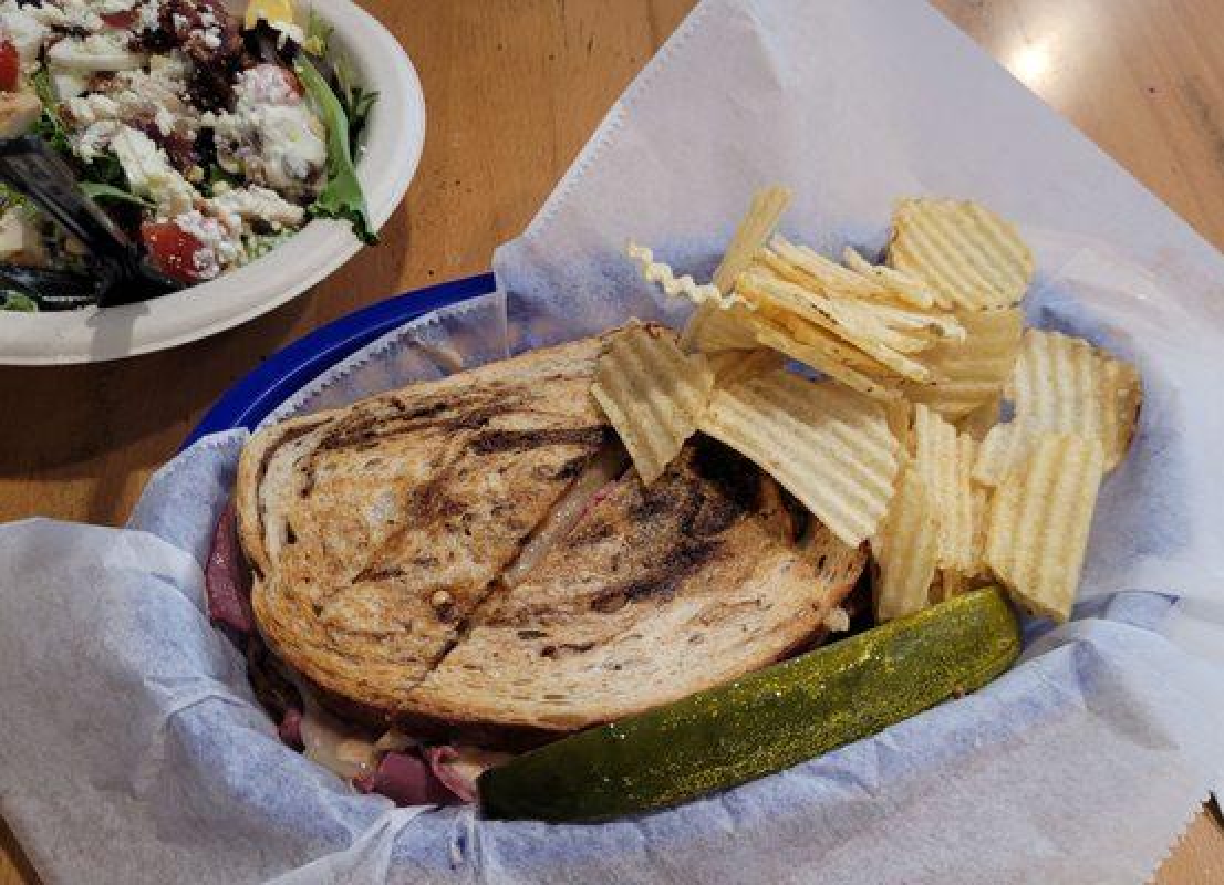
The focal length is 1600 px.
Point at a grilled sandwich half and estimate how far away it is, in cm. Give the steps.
Location: (516, 560)
Endpoints: (242, 534), (853, 582)
Size in the image = √((853 - 242)² + (582 - 534)²) = 613 px
Physical size ≈ 14.4 cm
Distance = focal length × physical size / size in the image = 1600 × 14.4 / 613 = 37.6 cm
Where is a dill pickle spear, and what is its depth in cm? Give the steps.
Location: (762, 720)
Endpoints: (488, 813), (1019, 627)
Size in the image = √((1019 - 488)² + (813 - 627)²) = 563 px
Physical size ≈ 11.7 cm
Distance = focal length × physical size / size in the image = 1600 × 11.7 / 563 = 33.3 cm
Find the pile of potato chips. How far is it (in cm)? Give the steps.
Location: (890, 401)
Endpoints: (629, 255), (1098, 481)
Size in the image = √((1098 - 629)² + (481 - 255)²) = 521 px
Physical size ≈ 12.3 cm
Distance = focal length × physical size / size in the image = 1600 × 12.3 / 521 = 37.8 cm
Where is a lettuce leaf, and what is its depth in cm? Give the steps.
Location: (337, 158)
Endpoints: (304, 56), (364, 242)
Size in the image = √((364 - 304)² + (242 - 56)²) = 195 px
Physical size ≈ 5.6 cm
Distance = focal length × physical size / size in the image = 1600 × 5.6 / 195 = 45.9 cm
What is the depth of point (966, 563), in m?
0.366
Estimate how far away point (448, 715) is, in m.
0.350
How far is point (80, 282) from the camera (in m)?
0.452
